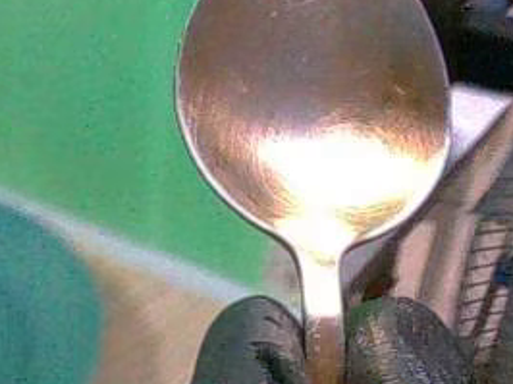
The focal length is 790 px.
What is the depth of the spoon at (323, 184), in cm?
12.7
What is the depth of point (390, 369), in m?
0.079
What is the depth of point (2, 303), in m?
0.288
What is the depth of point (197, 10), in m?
0.124
